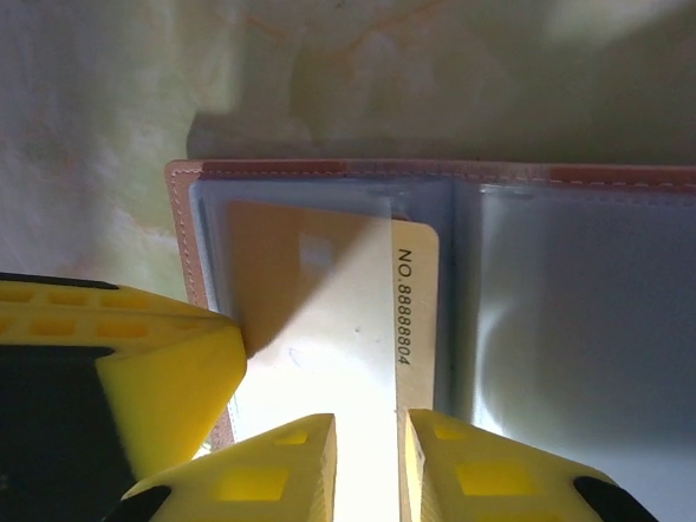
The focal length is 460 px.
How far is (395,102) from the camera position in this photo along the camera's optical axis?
0.092 m

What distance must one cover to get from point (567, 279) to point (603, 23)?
0.042 m

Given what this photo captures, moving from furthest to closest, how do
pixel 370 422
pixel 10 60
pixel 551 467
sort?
pixel 10 60 → pixel 370 422 → pixel 551 467

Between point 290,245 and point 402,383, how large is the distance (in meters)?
0.039

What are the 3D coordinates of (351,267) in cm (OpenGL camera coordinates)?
(0.1, -0.1, -9.6)

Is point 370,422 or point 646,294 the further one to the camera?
point 370,422

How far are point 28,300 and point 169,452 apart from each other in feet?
0.163

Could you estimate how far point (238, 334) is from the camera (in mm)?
117

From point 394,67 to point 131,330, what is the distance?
0.256 ft

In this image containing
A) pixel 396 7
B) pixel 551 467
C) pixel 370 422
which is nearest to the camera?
pixel 551 467

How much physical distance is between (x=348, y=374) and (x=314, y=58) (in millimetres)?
71

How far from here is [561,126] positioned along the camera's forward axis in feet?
0.254

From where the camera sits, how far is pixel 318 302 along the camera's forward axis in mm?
104

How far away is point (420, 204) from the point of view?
86 millimetres

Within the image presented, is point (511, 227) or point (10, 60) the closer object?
point (511, 227)

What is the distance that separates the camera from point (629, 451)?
83mm

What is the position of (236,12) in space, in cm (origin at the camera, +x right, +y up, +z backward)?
(-2.6, 5.8, -10.6)

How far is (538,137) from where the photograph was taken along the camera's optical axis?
0.262 ft

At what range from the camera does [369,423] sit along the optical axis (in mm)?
110

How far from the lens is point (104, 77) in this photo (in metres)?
0.139

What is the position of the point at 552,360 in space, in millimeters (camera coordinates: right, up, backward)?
(39, -19, -86)

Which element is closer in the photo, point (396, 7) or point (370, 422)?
point (396, 7)

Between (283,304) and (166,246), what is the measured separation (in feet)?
0.193
